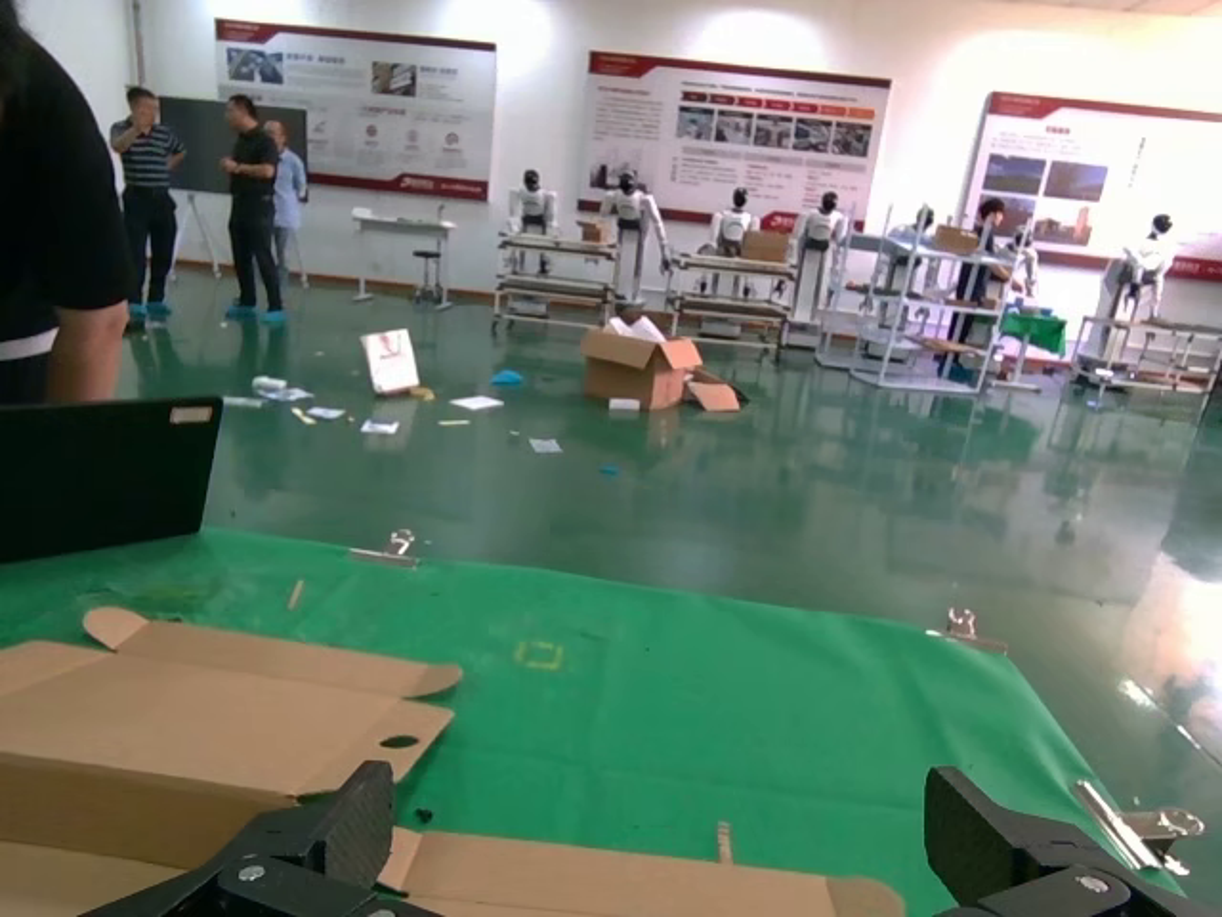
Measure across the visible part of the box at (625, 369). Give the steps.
True size: about 56.5 cm
Edges: (586, 365), (683, 376)
Apparent size = sqrt((683 - 586)^2 + (376 - 365)^2) = 98 px
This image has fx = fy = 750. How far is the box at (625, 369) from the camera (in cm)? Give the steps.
Distance = focal length * true size / apparent size = 750 * 56.5 / 98 = 432.4 cm
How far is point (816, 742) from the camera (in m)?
0.564
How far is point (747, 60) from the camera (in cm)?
471.8
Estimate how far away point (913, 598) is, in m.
2.456
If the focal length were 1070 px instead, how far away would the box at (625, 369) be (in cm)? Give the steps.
Distance = focal length * true size / apparent size = 1070 * 56.5 / 98 = 616.9 cm
